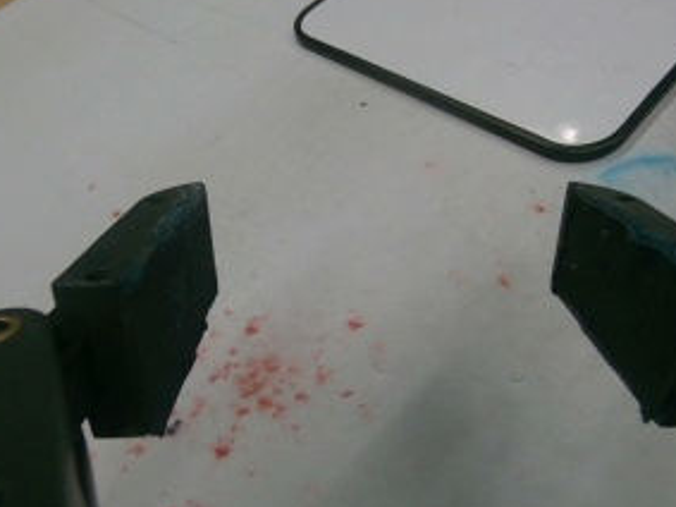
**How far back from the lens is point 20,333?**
7.2 cm

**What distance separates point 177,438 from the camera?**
14.9 cm

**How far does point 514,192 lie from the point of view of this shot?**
16.7 cm

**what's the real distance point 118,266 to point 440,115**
14.6 cm

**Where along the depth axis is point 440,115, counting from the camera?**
19.4 cm

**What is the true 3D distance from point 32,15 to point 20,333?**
33.2 cm

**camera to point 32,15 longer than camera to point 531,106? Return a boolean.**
true

